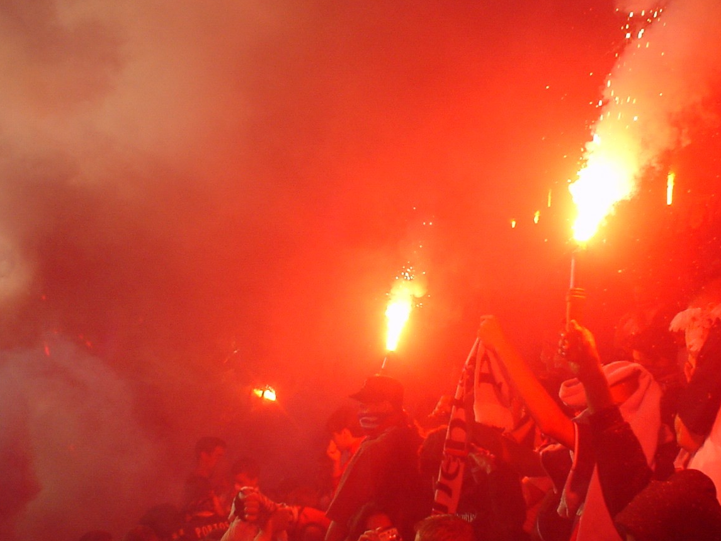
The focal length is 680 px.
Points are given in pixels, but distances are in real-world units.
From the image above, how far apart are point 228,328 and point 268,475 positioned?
2.21m

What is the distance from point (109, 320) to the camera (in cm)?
970

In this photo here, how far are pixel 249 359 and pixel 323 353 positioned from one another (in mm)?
1115

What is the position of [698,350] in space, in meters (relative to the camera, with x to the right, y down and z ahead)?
(1.39, 0.33, 2.82)

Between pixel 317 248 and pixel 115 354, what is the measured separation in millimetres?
3195

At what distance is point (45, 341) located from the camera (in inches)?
355

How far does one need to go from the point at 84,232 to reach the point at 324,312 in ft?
11.7

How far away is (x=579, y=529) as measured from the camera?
8.18 feet

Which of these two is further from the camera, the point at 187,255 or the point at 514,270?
the point at 187,255

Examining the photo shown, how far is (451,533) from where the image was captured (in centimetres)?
266

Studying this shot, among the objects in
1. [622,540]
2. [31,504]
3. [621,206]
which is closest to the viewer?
[622,540]

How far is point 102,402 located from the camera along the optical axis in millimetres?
9103

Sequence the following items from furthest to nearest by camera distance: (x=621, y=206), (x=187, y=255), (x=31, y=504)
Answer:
(x=187, y=255) → (x=31, y=504) → (x=621, y=206)

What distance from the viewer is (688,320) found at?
117 inches

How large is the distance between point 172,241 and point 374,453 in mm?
6848

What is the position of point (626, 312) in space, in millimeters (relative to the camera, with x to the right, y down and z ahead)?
(2024, 322, 5216)

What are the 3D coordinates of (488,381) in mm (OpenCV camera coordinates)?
(613, 530, 3268)

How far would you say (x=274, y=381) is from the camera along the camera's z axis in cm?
1012

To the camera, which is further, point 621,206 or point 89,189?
point 89,189

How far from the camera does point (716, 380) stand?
100 inches

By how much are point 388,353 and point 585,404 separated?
2266mm

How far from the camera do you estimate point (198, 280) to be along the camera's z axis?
10035mm

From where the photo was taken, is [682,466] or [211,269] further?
[211,269]
